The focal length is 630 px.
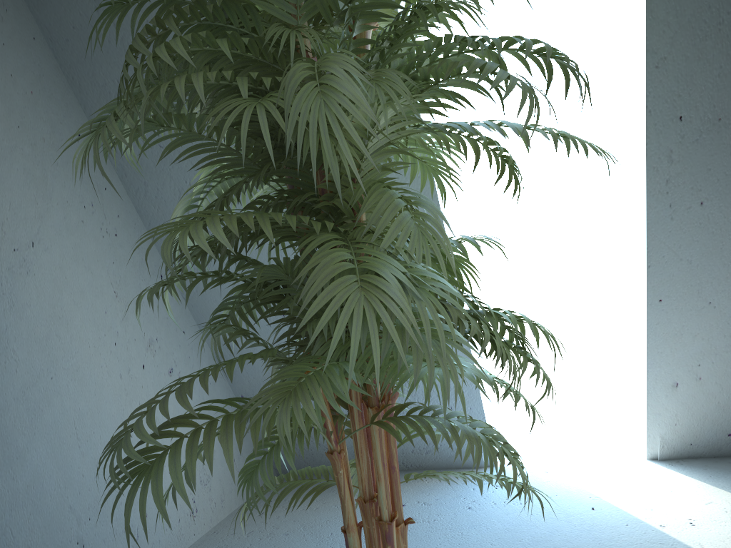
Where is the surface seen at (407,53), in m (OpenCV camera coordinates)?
(0.07, -0.38, 1.08)

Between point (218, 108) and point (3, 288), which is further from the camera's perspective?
point (3, 288)

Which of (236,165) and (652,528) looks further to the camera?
(652,528)

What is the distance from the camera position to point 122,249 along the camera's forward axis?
2265mm

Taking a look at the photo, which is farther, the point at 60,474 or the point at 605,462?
the point at 605,462

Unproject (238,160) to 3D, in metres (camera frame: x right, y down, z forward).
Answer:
(-0.24, -0.22, 1.21)

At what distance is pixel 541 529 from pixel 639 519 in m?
0.34

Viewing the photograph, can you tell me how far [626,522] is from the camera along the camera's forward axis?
7.16 ft

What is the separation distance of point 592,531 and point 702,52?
1.55m

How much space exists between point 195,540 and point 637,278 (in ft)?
6.57

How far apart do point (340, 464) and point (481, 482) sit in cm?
40

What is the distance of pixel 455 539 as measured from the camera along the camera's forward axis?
7.27 ft

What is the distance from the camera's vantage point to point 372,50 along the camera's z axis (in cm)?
115

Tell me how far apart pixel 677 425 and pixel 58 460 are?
2360 millimetres

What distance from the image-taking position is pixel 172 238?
0.83 metres

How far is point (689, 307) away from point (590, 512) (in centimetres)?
83

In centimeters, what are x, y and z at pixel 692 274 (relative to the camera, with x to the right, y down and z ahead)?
(114, 0, 221)

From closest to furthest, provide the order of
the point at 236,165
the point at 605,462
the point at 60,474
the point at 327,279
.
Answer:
1. the point at 327,279
2. the point at 236,165
3. the point at 60,474
4. the point at 605,462

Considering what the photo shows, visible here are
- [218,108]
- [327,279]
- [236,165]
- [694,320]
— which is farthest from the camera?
[694,320]

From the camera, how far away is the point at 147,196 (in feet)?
7.64

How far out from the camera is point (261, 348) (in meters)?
2.73

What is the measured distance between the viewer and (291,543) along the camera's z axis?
235 cm

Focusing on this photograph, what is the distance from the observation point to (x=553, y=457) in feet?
9.81
